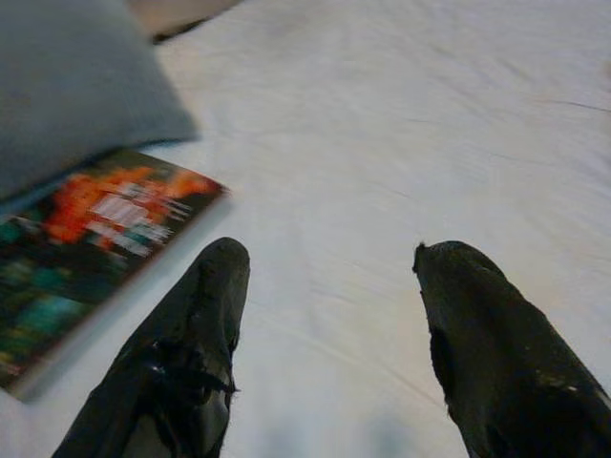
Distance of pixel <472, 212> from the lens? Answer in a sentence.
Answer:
It's roughly 34.2 cm from the lens.
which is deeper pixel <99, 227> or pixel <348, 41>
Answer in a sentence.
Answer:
Pixel <348, 41> sits farther back.
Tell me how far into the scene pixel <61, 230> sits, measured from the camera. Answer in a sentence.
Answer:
I'd estimate 30.6 cm.
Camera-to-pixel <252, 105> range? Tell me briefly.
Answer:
45.8 cm from the camera.
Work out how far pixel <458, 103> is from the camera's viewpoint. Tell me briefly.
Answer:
47.0 cm.
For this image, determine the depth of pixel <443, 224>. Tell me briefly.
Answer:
Somewhere near 33.1 cm.
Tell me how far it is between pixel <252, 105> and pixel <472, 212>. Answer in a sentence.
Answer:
It comes to 27.2 cm.
